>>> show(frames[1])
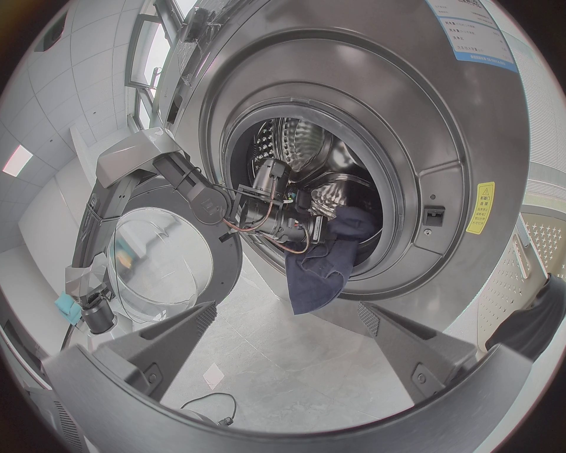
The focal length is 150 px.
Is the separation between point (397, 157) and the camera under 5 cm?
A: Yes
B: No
B
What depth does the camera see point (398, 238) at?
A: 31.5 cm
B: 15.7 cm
B
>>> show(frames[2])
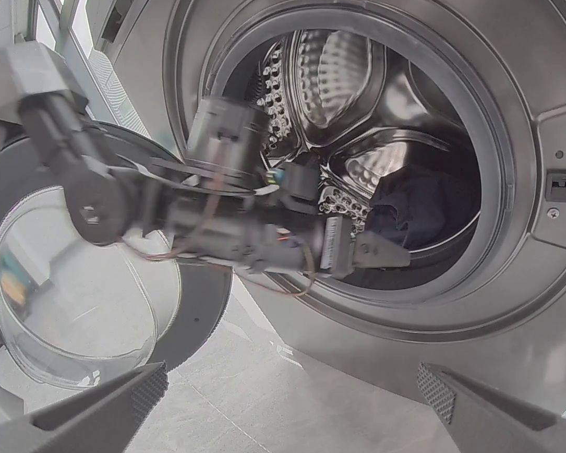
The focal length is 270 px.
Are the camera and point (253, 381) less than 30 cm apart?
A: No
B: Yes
A
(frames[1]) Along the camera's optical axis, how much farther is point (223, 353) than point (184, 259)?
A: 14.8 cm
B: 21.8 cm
A
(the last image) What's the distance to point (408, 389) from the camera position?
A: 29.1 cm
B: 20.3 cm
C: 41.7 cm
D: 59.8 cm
C
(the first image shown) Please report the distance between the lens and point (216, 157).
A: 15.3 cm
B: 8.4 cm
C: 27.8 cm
C
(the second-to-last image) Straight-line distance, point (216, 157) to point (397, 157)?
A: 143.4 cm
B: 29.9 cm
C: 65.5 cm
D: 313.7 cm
B
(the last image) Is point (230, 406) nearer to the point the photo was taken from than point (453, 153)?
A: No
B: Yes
A
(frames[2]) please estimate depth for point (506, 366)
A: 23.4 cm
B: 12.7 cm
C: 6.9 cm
A
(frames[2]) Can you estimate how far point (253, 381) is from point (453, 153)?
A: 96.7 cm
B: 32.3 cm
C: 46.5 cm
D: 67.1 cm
D
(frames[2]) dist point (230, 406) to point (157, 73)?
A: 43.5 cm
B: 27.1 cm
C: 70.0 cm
C
